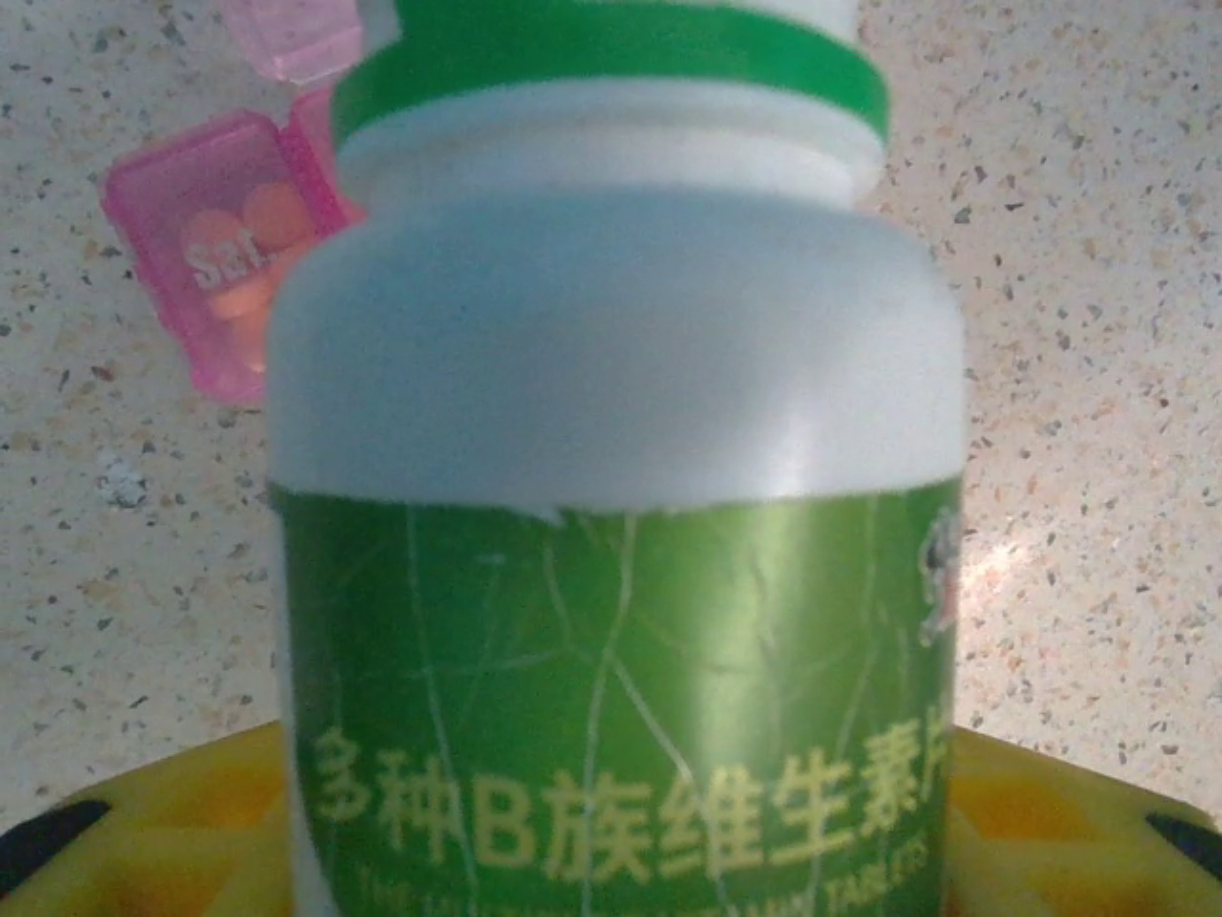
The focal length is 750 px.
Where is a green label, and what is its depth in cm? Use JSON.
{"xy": [659, 715], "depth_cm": 4.6}
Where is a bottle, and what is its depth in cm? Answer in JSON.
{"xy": [617, 396], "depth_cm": 4.5}
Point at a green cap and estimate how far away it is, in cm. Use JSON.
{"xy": [464, 46], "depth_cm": 4.9}
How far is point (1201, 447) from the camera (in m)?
0.16
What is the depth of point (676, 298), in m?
0.05
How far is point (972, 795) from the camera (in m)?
0.07
